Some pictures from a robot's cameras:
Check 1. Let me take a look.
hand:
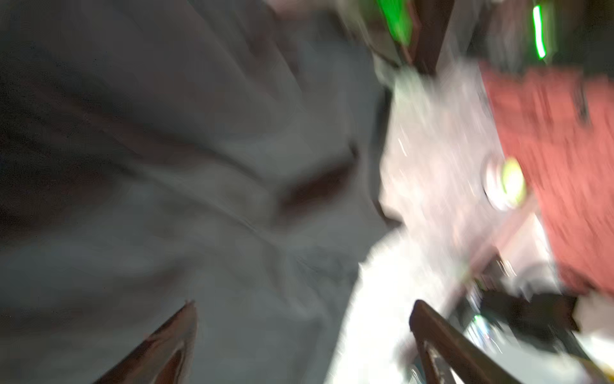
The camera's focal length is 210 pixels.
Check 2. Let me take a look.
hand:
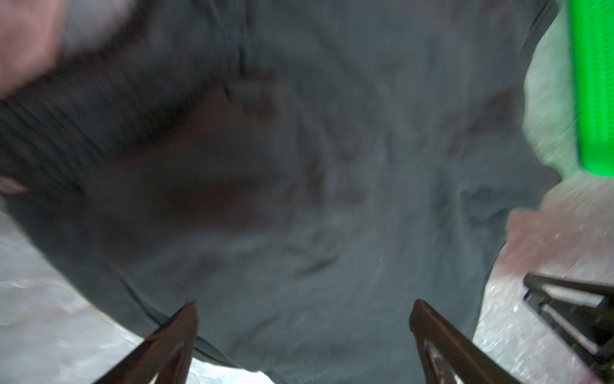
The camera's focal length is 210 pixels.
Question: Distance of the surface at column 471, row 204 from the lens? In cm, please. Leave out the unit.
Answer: 25.2

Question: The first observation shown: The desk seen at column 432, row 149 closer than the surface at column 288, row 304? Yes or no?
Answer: No

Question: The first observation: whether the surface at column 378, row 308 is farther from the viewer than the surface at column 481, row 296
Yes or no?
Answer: No

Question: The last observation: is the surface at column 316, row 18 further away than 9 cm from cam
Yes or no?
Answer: Yes

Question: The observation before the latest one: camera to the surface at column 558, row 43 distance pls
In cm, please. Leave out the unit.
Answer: 13.0

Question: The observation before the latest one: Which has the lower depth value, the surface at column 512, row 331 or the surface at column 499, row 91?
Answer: surface at column 512, row 331

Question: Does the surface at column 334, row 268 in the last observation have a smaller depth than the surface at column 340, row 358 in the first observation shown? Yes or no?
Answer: Yes

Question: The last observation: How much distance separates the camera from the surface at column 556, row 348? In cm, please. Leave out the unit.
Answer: 34.7

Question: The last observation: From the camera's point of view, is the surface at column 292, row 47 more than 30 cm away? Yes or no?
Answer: No

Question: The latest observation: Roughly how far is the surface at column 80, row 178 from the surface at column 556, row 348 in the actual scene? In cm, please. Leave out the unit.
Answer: 64.0

